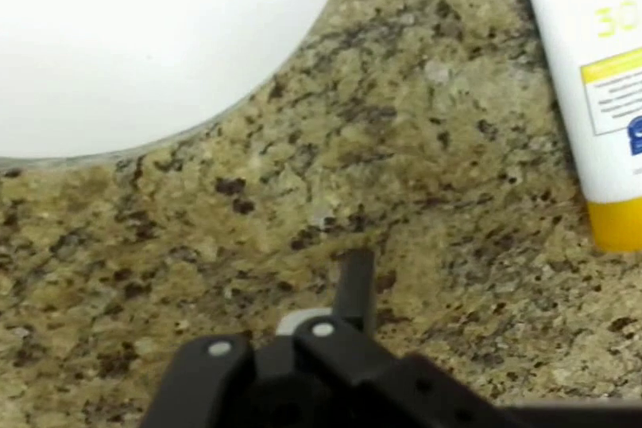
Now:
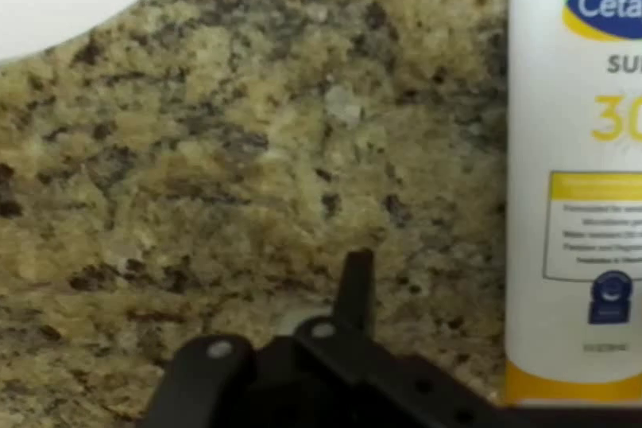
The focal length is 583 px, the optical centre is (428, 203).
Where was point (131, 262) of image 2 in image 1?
[327, 220]
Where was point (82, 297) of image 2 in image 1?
[300, 253]
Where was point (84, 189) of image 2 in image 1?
[290, 179]
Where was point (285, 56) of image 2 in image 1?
[394, 52]
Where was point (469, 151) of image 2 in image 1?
[523, 75]
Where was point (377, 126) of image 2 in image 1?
[461, 78]
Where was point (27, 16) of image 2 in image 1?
[235, 80]
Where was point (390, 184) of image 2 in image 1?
[478, 114]
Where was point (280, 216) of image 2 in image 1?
[414, 157]
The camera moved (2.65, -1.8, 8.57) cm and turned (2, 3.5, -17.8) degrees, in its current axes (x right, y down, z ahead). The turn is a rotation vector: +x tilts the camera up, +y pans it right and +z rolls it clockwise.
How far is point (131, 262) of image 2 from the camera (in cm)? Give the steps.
Match in image 1: (327, 220)
Lens distortion: small
Corrected for the turn = (327, 220) rotated by (-2, -3.5, 17.8) degrees = (287, 203)
Shift in x = 287 - 131 = 156 px
Pixels from centre = 287 - 428 = -141 px
Depth = (focal length * move right - pixels from centre * move ahead) / shift = (583 * 2.65 - (-141) * 8.57) / 156 = (1544.95 - (-1208.37)) / 156 = 2753.32 / 156 = 17.6 cm
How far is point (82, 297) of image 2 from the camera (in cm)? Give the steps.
Match in image 1: (300, 253)
Lens distortion: small
Corrected for the turn = (300, 253) rotated by (-2, -3.5, 17.8) degrees = (250, 226)
Shift in x = 250 - 82 = 168 px
Pixels from centre = 250 - 428 = -178 px
Depth = (focal length * move right - pixels from centre * move ahead) / shift = (583 * 2.65 - (-178) * 8.57) / 168 = (1544.95 - (-1525.46)) / 168 = 3070.41 / 168 = 18.3 cm
